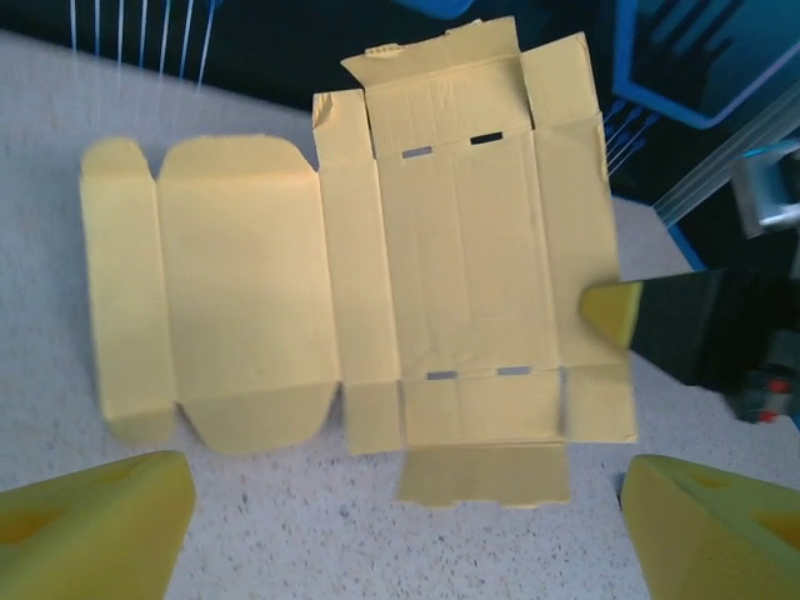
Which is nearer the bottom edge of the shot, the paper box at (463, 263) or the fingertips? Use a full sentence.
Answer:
The fingertips are closer to the bottom edge than the paper box at (463, 263).
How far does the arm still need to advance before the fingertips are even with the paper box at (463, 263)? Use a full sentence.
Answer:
Along where the gripper points, the separation between its tips and the paper box at (463, 263) is 213mm.
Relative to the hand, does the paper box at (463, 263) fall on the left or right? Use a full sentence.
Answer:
In this image, the paper box at (463, 263) sits on the gripper's right.
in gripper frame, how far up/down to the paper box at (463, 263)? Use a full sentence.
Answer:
The gripper's vertical error to the paper box at (463, 263), expressed in its own frame, is 44mm down.
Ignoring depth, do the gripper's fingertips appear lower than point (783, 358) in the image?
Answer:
Yes.
